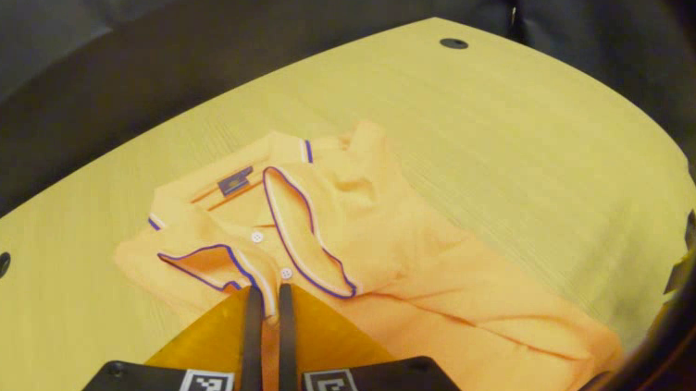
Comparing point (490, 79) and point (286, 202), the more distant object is point (490, 79).
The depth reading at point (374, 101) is thirty-seven centimetres.
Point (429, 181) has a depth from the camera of twenty-seven centimetres.
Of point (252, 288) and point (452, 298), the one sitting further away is point (452, 298).
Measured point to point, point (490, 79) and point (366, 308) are thirty-nine centimetres apart.
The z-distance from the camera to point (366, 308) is eighteen centimetres.
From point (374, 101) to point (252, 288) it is thirty-one centimetres.
